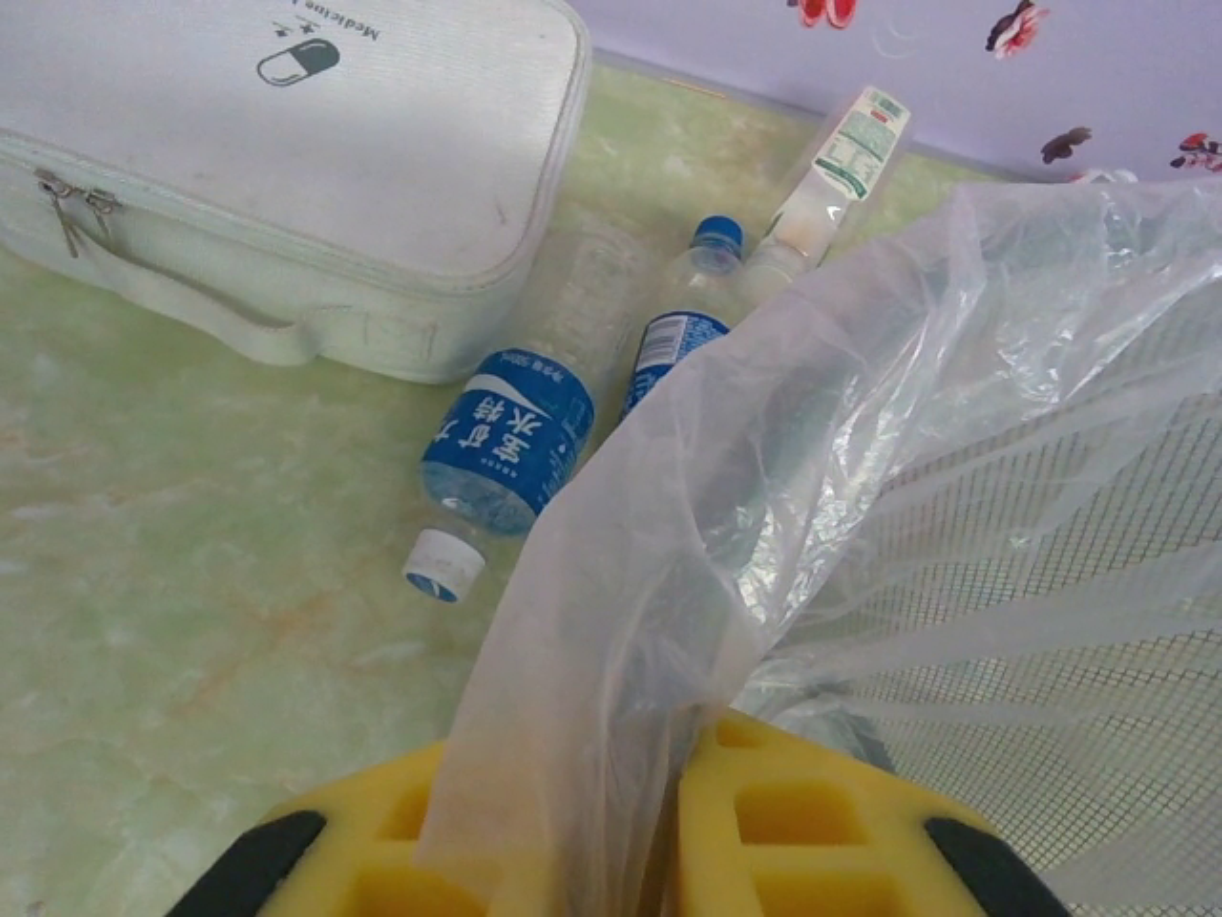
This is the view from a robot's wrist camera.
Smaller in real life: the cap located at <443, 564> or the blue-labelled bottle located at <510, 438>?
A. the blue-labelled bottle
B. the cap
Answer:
B.
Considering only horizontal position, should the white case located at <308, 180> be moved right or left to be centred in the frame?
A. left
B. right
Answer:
B.
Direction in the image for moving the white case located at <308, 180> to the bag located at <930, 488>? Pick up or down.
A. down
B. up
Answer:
A.
